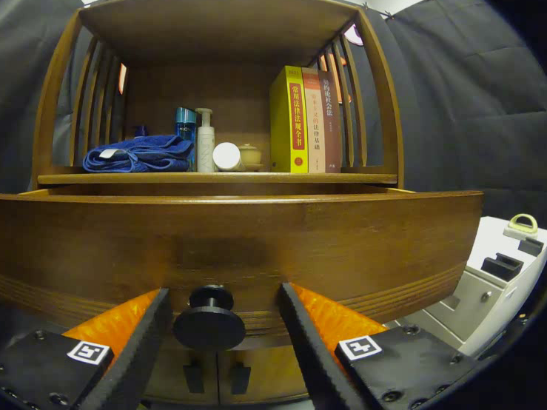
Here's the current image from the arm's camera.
What distance is the countertop near (374, 178) from the camera at? Use a full sentence.
The camera is separated from the countertop near (374, 178) by 0.340 m.
What distance is the white pump bottle near (205, 140) from the camera at? Use a full sentence.
The camera is separated from the white pump bottle near (205, 140) by 0.579 m.
What distance is the folded blue towel near (141, 154) from the camera at? Use a full sentence.
The camera is separated from the folded blue towel near (141, 154) by 0.346 m.
What distance is pixel (316, 167) from the camera at? Use a full sentence.
The camera is separated from pixel (316, 167) by 0.521 m.
What distance is the small tan pot near (251, 155) from the camera at? Use a full sentence.
The camera is separated from the small tan pot near (251, 155) by 0.575 m.
What distance is pixel (104, 135) from the camera at? Use a full sentence.
The camera is separated from pixel (104, 135) by 0.451 m.
Tell me the distance from the viewpoint to pixel (353, 240). Use a full sentence.
The picture puts pixel (353, 240) at a depth of 0.154 m.
Need depth of pixel (310, 271) from the camera. Use a full sentence.
Pixel (310, 271) lies at roughly 0.151 m from the camera.
